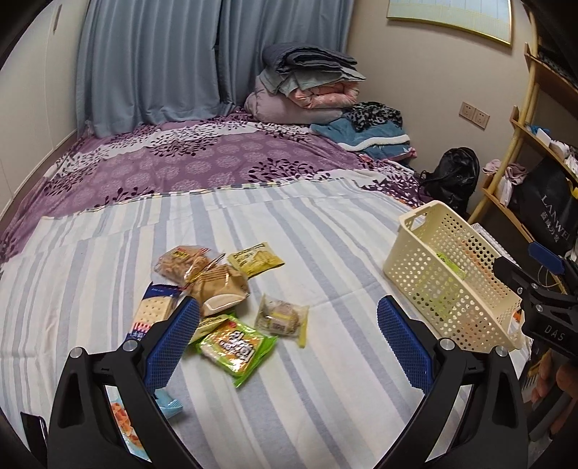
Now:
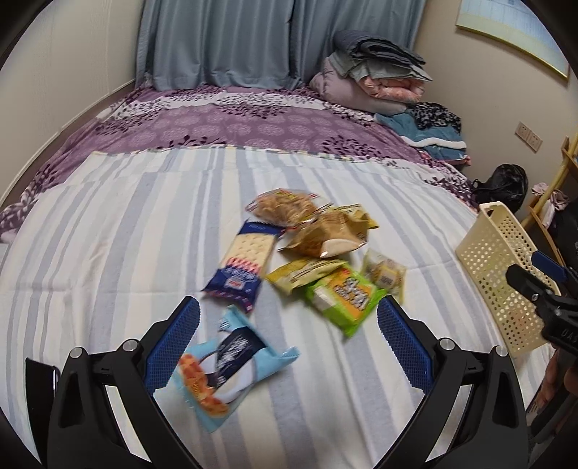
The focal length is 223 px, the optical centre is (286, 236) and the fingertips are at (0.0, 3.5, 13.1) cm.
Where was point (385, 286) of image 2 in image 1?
[279, 333]
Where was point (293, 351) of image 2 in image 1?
[178, 402]
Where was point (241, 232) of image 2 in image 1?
[145, 296]
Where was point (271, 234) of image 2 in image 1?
[167, 296]
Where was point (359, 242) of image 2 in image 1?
[243, 295]
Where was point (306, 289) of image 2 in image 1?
[196, 346]
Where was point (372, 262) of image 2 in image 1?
[266, 307]
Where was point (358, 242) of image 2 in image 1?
[241, 294]
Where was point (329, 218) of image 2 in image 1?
[210, 276]
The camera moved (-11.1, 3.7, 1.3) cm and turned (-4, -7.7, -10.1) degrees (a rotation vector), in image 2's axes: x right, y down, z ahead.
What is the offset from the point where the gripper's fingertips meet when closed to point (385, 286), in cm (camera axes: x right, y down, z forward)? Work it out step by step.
In image 1: (279, 333)
Lens distortion: too large to triangulate
Depth by eye ≈ 24.2 cm
Right of the camera ≈ 11.8 cm
Down from the camera ≈ 6.0 cm
Offset = (right, down, depth) - fingertips = (11.8, 6.0, 24.2) - (0.0, 3.5, 13.1) = (11.8, 2.5, 11.1) cm
Between the fingers? no
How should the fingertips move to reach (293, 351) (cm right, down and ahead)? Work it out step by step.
In image 1: (178, 402)
Lens distortion: too large to triangulate
Depth by eye ≈ 15.9 cm
Right of the camera ≈ 0.6 cm
Down from the camera ≈ 9.0 cm
Offset = (right, down, depth) - fingertips = (0.6, 9.0, 15.9) - (0.0, 3.5, 13.1) = (0.6, 5.5, 2.8) cm
Between the fingers? no
